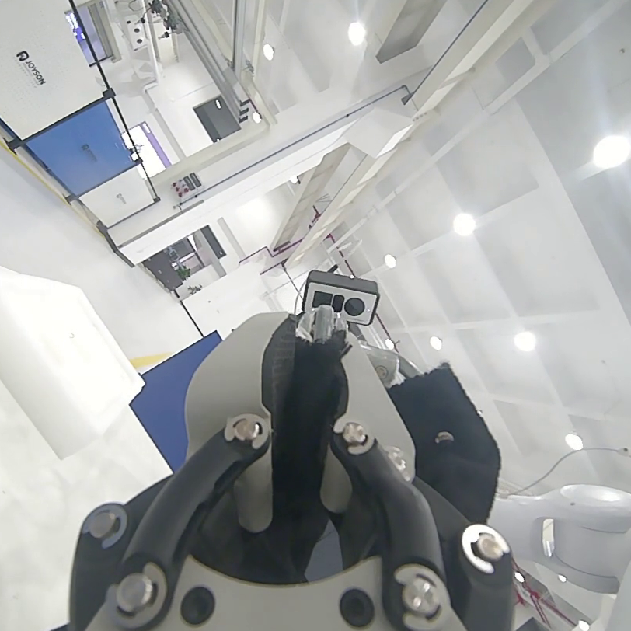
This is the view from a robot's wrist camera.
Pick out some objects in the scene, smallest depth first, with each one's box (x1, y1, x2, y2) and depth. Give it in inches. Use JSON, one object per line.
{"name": "blue partition panel", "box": [27, 103, 133, 196], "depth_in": 158.4}
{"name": "white partition panel", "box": [82, 167, 152, 227], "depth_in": 192.4}

